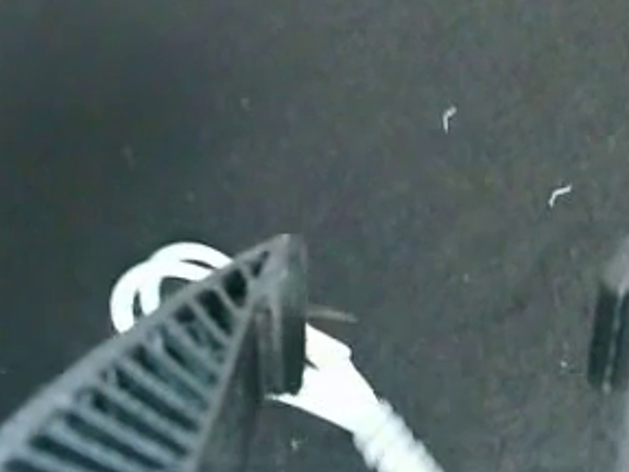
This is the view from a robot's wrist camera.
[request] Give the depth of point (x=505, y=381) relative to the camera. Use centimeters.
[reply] 32.8 cm
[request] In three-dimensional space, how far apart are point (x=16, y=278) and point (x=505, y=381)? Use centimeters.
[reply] 19.0 cm
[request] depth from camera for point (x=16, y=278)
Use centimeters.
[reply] 38.9 cm
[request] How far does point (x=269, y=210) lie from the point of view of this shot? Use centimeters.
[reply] 36.3 cm
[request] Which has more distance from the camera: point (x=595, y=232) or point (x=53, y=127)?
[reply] Point (x=53, y=127)
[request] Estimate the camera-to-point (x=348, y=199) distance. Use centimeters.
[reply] 35.5 cm
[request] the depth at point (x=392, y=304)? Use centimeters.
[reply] 34.4 cm
